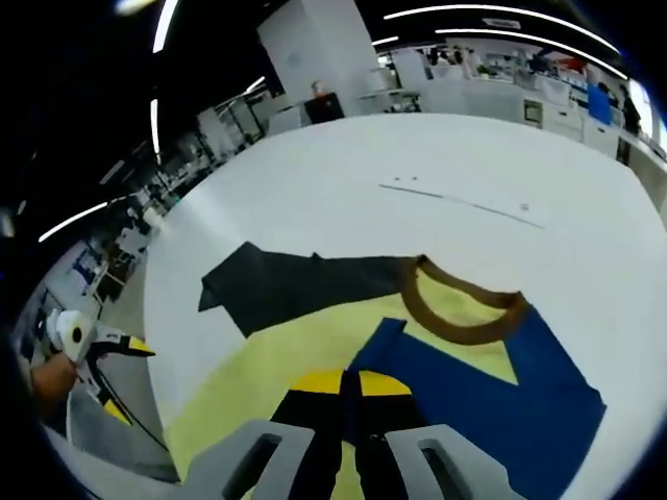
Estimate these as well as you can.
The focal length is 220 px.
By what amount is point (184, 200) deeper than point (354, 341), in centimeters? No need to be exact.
95 centimeters

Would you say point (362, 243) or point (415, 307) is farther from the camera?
point (362, 243)

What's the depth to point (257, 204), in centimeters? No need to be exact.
52 centimeters

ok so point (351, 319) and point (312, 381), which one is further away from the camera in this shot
point (351, 319)

